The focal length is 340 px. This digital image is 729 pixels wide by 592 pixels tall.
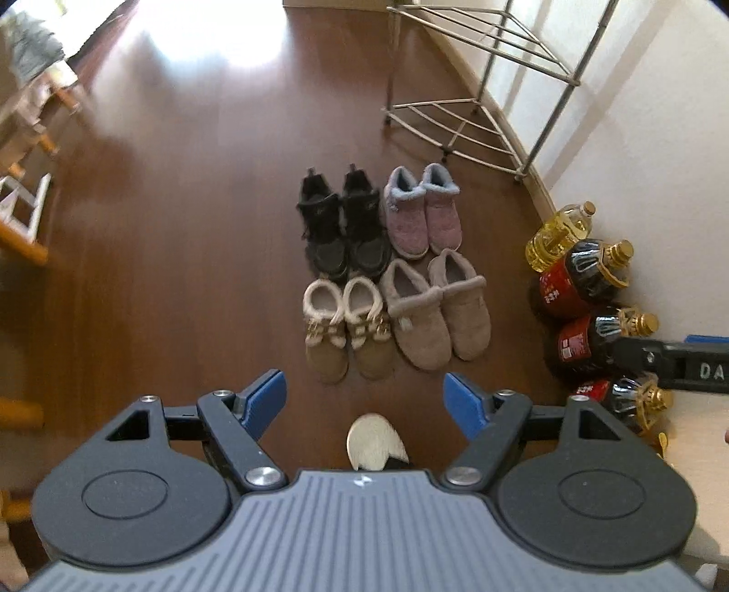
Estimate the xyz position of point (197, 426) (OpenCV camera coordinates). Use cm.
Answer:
(-5.0, 3.9, 8.8)

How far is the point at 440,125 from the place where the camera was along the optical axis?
1041mm

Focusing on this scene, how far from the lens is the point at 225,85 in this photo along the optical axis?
113.4 centimetres

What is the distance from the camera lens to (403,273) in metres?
0.791

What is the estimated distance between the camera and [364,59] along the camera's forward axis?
118.7 cm

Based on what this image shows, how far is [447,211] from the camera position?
0.877m

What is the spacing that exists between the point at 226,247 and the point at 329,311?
378 mm

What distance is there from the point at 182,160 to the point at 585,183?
4.163ft

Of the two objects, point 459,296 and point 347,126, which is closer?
point 459,296

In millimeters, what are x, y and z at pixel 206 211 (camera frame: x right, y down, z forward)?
(-486, -262, 937)

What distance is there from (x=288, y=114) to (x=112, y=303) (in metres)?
0.868

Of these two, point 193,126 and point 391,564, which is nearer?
point 391,564

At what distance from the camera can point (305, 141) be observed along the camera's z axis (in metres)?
1.024

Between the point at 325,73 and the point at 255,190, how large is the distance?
2.075 feet

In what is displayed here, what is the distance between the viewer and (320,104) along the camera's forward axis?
3.558 feet

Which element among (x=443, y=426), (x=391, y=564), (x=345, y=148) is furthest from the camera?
(x=345, y=148)

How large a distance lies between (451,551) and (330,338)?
714 millimetres

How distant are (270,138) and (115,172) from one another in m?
0.659

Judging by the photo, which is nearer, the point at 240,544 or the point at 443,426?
the point at 240,544

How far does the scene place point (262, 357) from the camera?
0.810 m

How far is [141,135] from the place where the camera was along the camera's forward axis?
3.464ft

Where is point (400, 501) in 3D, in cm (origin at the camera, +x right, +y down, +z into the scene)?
(0.6, 3.7, 5.4)

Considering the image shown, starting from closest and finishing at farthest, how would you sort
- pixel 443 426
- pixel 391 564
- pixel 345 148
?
pixel 391 564 → pixel 443 426 → pixel 345 148
